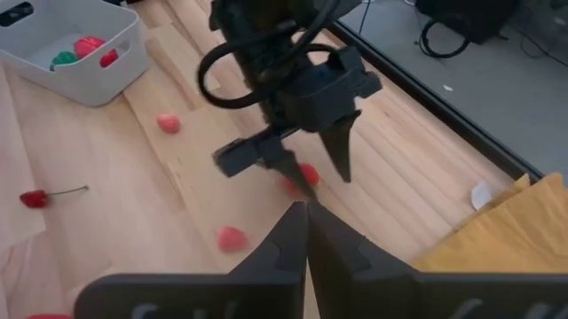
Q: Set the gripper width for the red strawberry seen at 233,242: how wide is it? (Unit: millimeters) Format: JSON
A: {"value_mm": 31}
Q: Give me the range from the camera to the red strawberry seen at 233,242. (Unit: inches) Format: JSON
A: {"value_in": 12.1}
